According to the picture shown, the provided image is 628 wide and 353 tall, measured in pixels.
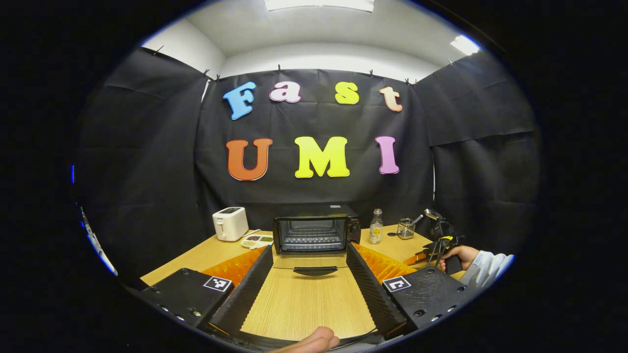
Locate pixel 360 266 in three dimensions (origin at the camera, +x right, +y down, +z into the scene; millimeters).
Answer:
(38, 80, 103)

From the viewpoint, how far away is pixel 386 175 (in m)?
0.928

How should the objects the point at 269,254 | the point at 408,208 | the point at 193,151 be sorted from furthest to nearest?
the point at 408,208 → the point at 193,151 → the point at 269,254

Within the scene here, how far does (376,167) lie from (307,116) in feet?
1.889

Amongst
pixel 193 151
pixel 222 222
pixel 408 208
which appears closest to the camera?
pixel 222 222

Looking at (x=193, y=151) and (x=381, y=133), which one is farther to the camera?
(x=381, y=133)

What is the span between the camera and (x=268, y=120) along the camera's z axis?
0.925 m

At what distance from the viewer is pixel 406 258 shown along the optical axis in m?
0.441

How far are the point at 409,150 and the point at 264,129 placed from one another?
991mm

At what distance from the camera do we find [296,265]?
1.575 feet

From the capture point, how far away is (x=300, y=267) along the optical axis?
0.386 m

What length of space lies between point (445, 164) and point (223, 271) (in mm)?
1245

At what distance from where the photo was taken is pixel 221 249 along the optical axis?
53.7 cm

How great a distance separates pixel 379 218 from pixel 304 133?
703 millimetres

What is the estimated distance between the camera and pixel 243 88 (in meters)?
0.897

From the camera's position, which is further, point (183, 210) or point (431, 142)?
point (431, 142)

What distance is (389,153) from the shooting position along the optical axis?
93.2 cm

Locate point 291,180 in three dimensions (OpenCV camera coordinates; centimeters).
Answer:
(-12.3, 0.9, 92.5)

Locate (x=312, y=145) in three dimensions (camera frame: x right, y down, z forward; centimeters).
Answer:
(0.2, -23.8, 94.7)

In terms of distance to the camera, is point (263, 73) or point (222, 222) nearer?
point (222, 222)

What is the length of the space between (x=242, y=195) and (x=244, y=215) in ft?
0.546

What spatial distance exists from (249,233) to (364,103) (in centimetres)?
121.9

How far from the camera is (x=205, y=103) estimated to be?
0.807 metres
